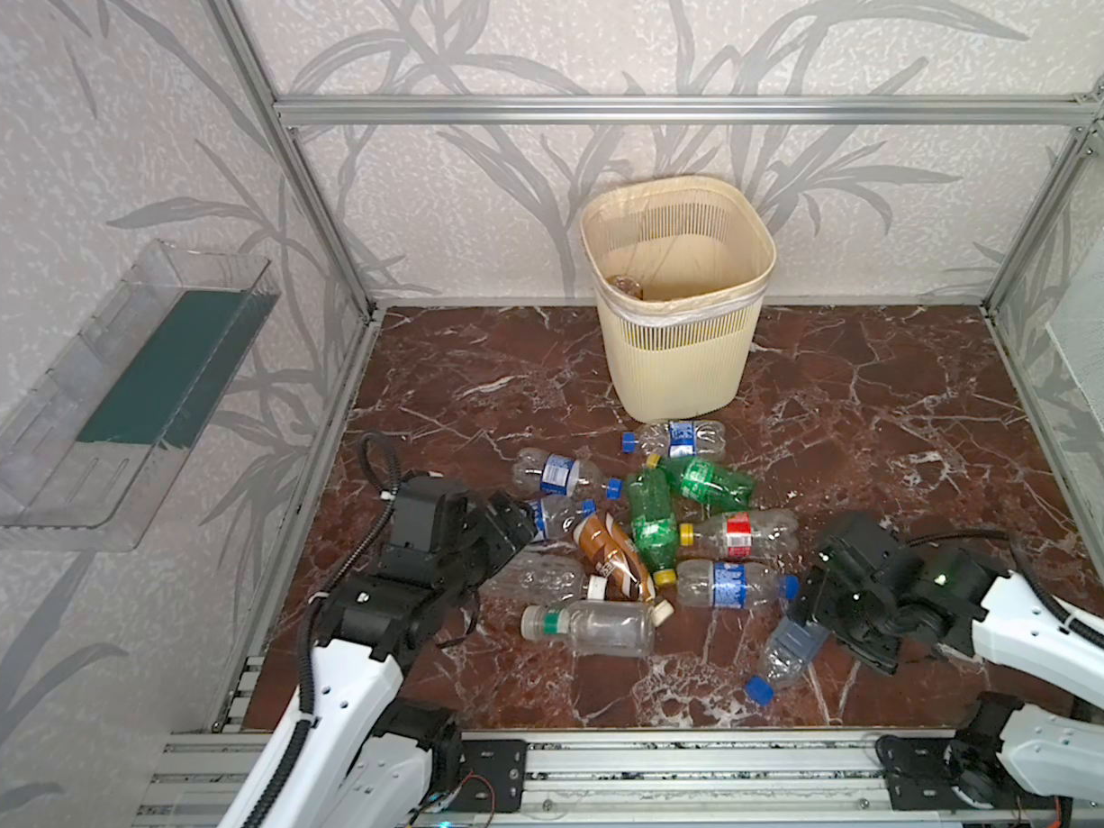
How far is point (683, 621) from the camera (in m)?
0.869
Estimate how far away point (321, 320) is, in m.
1.155
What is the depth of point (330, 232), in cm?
111.5
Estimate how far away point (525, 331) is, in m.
1.207
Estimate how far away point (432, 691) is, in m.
0.822
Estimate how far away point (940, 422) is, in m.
1.076
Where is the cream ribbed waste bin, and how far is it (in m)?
(682, 268), 1.105 m
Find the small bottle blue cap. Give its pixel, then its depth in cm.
(669, 439), 101.0 cm
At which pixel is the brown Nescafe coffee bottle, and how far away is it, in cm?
(604, 534), 88.3 cm
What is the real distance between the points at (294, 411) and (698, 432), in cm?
64.5
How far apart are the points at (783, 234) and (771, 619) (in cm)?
64.9
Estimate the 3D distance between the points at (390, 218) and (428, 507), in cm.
70.6
